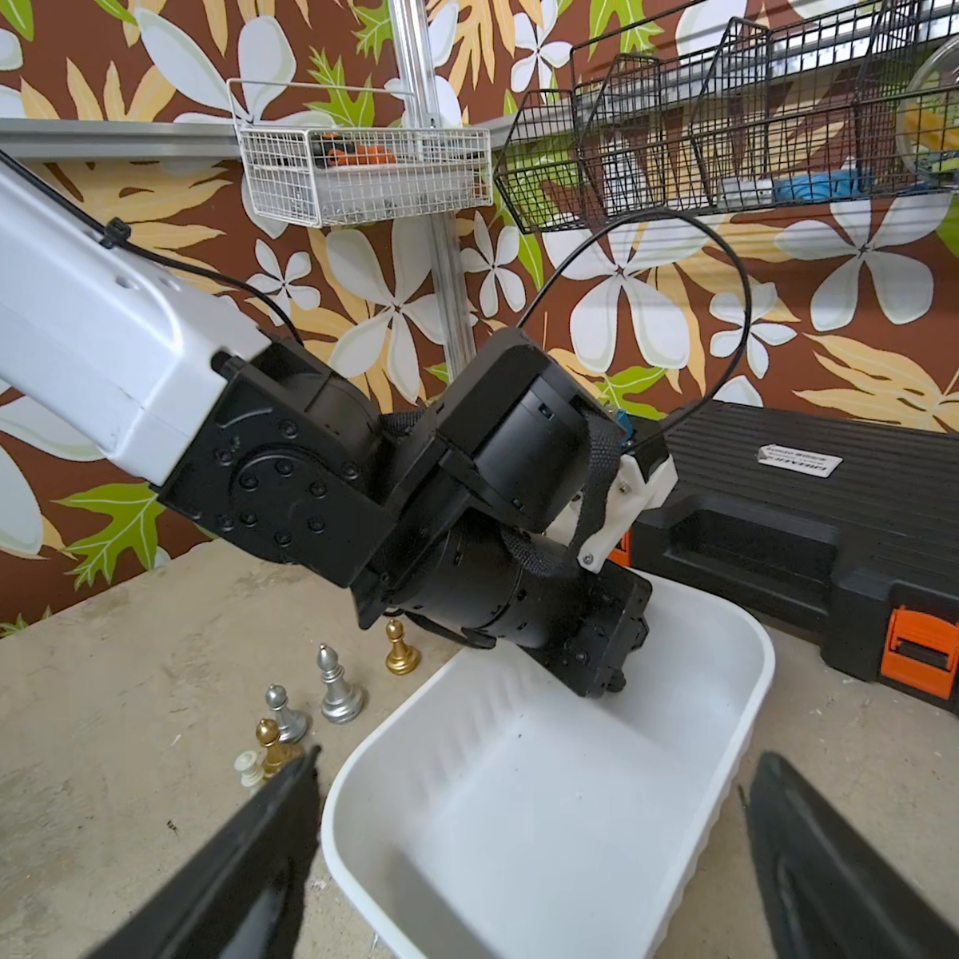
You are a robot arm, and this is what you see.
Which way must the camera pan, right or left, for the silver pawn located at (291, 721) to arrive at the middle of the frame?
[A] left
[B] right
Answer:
[A]
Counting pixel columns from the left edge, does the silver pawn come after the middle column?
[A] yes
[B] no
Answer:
[B]
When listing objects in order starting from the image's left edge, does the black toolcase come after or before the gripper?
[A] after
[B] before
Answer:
[A]
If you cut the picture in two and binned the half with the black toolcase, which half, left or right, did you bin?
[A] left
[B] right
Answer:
[B]
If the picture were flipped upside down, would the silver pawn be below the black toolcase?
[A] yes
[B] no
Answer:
[B]
